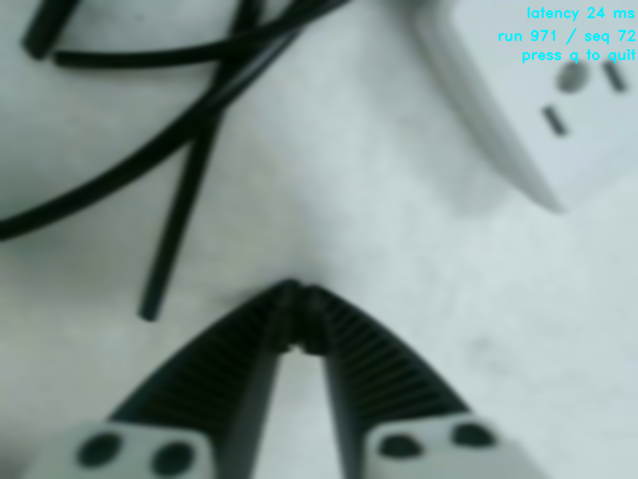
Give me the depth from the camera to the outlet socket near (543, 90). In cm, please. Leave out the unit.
8.6
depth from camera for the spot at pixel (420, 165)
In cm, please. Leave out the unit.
11.5
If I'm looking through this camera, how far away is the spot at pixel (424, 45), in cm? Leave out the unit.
10.5
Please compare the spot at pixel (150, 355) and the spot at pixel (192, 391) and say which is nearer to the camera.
spot at pixel (192, 391)
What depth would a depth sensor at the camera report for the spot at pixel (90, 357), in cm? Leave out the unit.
13.5
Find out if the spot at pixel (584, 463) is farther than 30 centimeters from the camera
No
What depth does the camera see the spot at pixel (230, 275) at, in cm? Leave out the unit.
12.6
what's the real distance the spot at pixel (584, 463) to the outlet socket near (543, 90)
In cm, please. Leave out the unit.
13.2
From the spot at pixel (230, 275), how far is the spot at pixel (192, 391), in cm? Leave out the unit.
4.3
